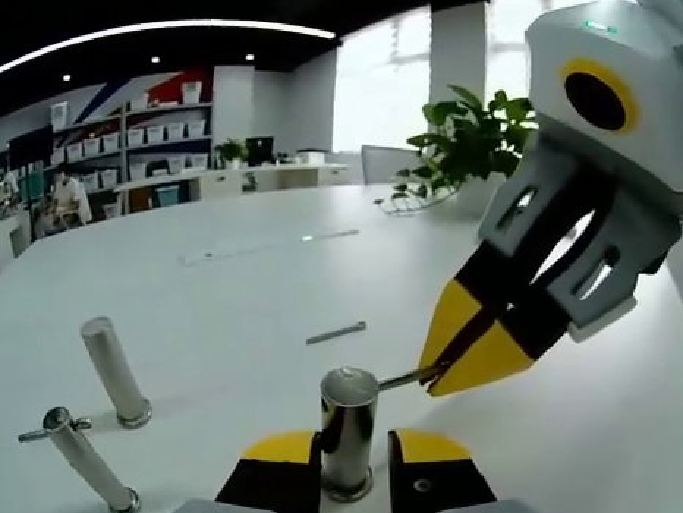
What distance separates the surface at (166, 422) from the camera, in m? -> About 0.139 meters from the camera.
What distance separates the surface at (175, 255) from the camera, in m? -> About 0.415 meters from the camera.
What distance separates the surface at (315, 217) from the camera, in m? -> About 0.642 meters from the camera.
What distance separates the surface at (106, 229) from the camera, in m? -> About 0.628 meters from the camera.
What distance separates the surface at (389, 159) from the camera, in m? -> About 1.654 meters from the camera.
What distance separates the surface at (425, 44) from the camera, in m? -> About 2.700 meters from the camera.
